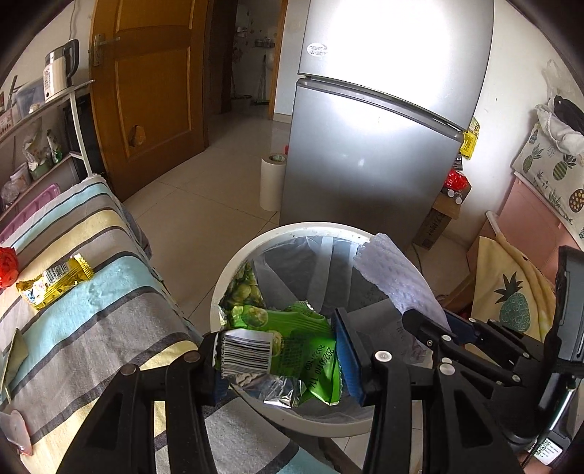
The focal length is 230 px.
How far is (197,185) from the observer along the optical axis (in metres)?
1.125

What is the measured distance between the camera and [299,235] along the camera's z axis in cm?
27.5

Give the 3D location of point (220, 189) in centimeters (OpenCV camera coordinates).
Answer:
(-36.5, -34.9, 111.1)

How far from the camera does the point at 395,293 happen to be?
16.8 cm

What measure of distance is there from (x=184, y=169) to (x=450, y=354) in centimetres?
149.3

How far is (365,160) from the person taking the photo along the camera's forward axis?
1.786 feet

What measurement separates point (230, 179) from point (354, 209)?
80.4 cm

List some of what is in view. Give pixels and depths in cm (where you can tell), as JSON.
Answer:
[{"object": "red crumpled scrap", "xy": [7, 266]}, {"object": "crumpled green snack wrapper", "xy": [281, 343], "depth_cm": 8.2}, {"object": "yellow wrapper", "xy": [54, 281]}, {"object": "striped tablecloth", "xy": [91, 316]}, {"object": "white trash bin", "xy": [233, 272], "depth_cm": 21.8}]

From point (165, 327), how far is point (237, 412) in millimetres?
74

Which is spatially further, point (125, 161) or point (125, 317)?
point (125, 161)

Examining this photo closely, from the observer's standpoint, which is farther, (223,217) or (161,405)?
(223,217)

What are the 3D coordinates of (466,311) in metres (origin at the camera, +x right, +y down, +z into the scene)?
(0.562, 0.178, 0.532)

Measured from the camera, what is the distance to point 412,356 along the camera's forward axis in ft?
0.674

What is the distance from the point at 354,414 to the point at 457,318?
0.126 metres

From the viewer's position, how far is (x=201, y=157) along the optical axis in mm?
1369

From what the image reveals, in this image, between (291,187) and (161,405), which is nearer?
(161,405)

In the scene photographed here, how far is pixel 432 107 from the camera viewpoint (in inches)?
14.51

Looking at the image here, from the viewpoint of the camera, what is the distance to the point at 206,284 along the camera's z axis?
2.395 ft
